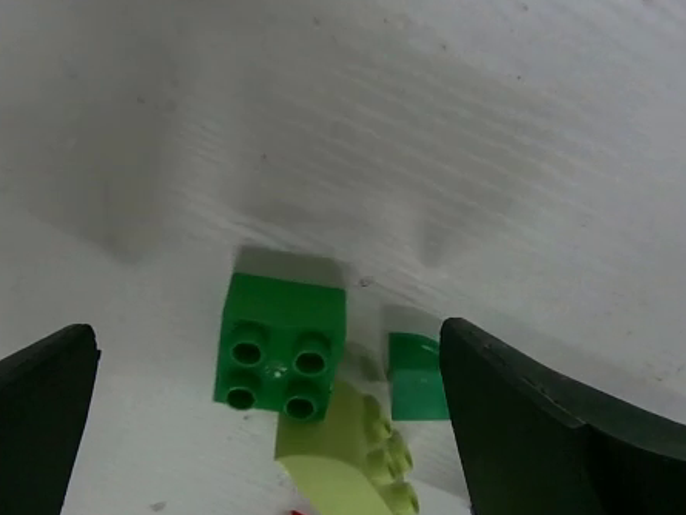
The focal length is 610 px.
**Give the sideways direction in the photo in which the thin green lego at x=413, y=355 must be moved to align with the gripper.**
Left

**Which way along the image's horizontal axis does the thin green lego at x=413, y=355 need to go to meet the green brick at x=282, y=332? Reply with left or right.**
Left

